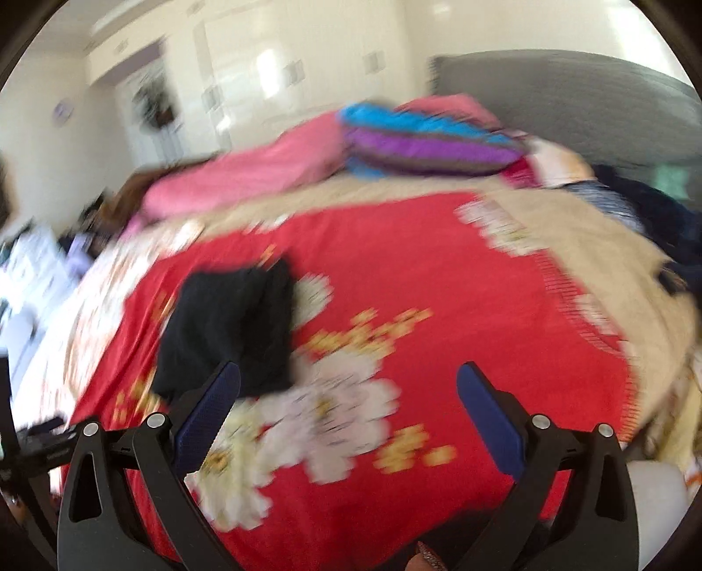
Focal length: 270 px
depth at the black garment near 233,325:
292 millimeters
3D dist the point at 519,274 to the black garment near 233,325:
421 millimeters
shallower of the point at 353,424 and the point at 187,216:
the point at 353,424
